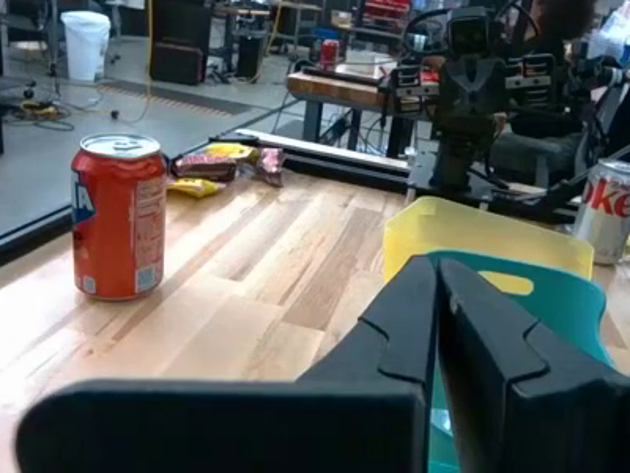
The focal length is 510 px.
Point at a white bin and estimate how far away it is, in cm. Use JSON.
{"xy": [85, 24], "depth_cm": 461.7}
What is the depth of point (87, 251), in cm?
38.2
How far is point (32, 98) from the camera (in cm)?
386.6
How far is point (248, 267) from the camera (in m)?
0.49
